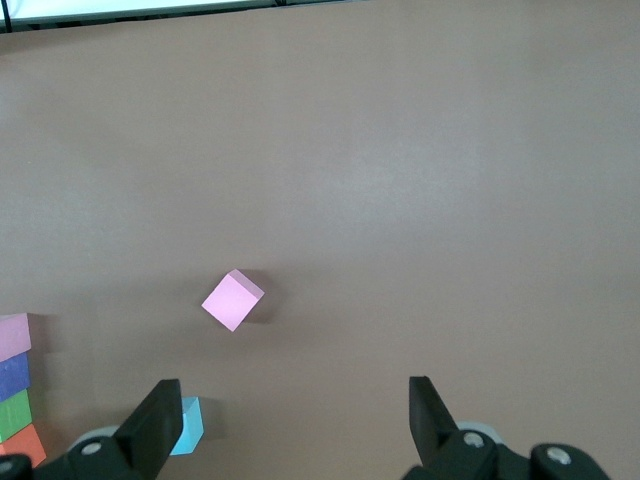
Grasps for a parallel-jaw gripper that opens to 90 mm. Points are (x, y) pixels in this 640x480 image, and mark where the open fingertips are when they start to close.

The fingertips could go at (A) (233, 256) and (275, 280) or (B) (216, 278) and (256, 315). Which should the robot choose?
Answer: B

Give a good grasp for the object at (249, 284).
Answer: [[215, 281], [255, 315]]

